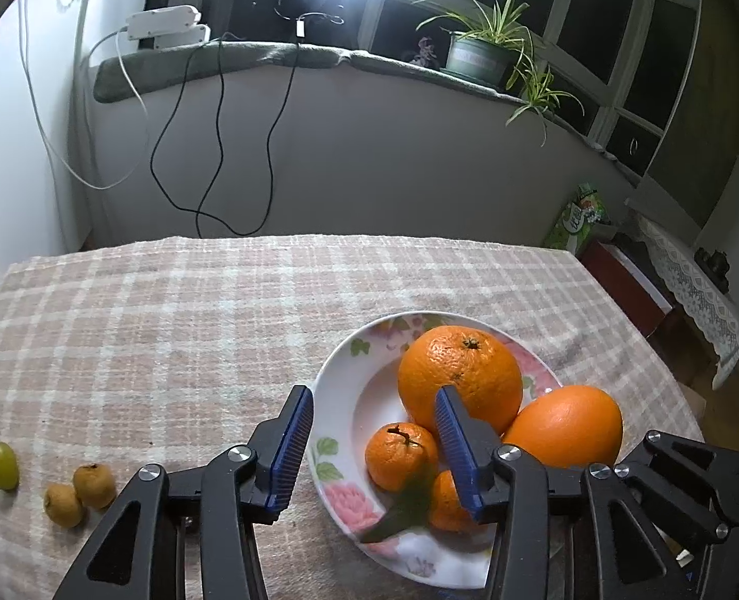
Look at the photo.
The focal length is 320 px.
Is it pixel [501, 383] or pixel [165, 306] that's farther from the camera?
pixel [165, 306]
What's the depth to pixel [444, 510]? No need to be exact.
120 millimetres
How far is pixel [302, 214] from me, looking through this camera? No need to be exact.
599 millimetres
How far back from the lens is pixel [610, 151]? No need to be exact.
1506 millimetres
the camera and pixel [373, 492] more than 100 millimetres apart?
yes
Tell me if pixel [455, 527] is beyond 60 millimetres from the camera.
yes
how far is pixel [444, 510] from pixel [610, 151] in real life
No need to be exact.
2391 millimetres
